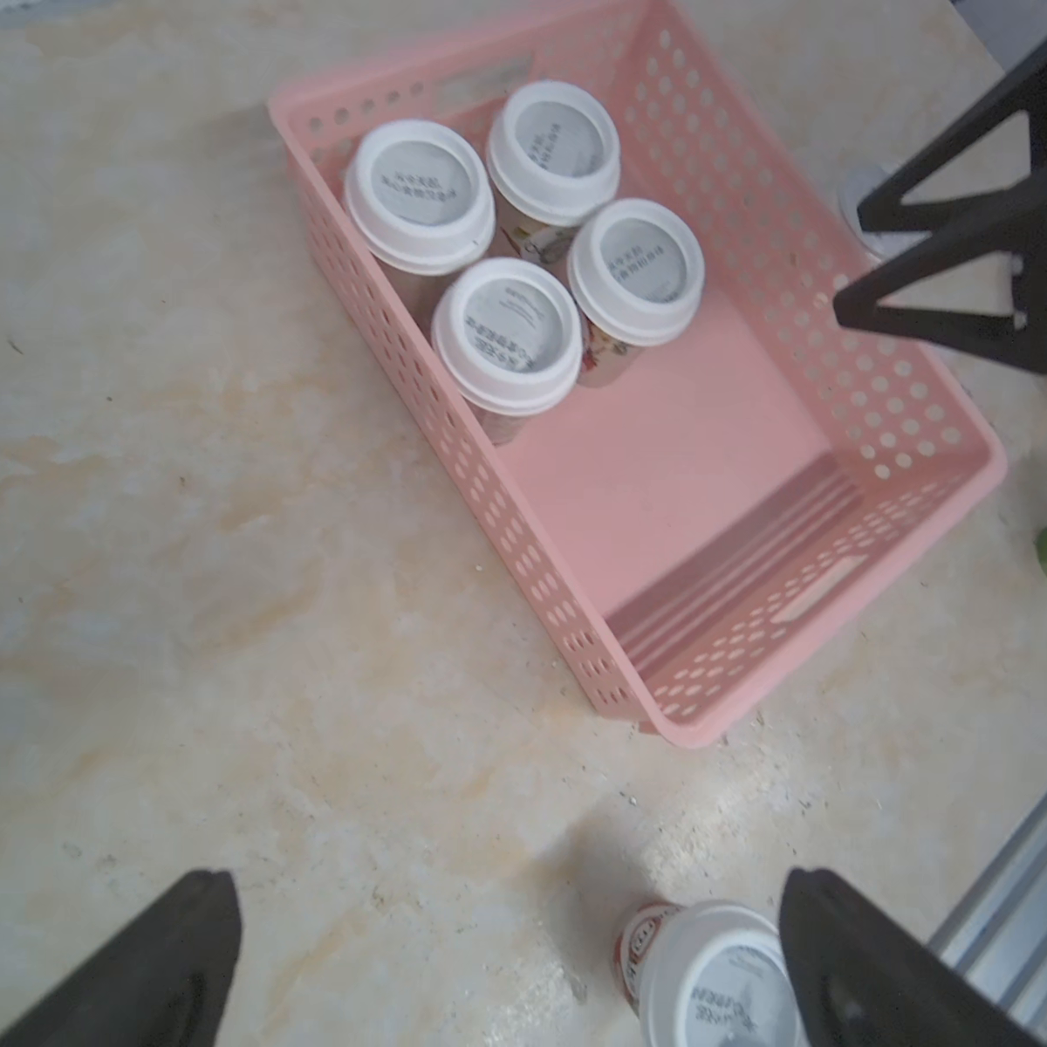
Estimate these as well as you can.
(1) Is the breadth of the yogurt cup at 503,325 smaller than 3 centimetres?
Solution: No.
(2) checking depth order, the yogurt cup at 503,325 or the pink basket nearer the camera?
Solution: yogurt cup
